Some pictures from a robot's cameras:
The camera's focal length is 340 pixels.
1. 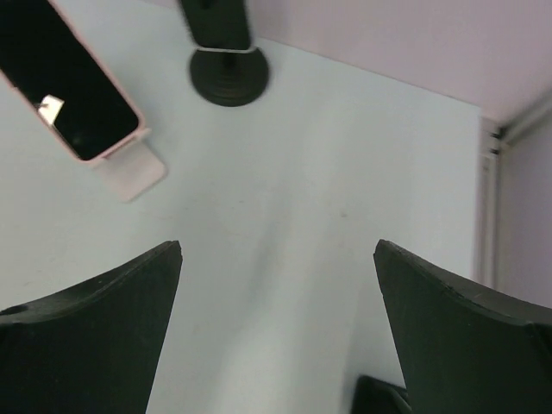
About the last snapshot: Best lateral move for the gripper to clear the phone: right.
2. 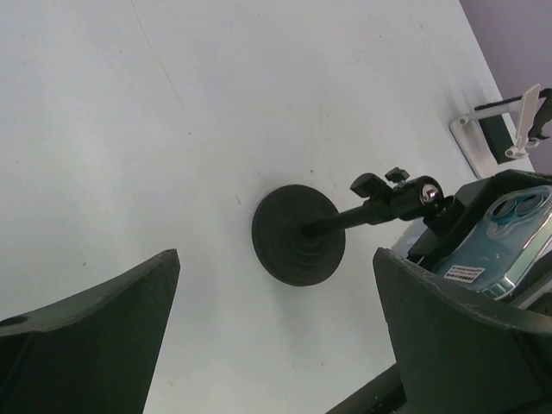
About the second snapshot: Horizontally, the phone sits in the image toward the right.
